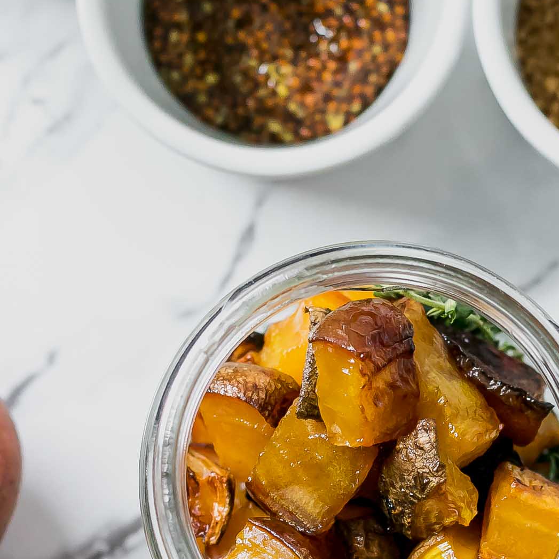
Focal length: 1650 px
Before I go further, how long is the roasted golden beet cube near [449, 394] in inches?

It measures roughly 1.3 inches.

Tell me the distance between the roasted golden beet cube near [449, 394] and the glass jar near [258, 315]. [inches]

Estimated: 1.8 inches.

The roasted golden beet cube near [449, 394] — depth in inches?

That's 12.6 inches.

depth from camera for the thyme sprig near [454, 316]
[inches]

About 13.6 inches from the camera.

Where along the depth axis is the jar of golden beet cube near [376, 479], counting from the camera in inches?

It's roughly 13.0 inches from the lens.

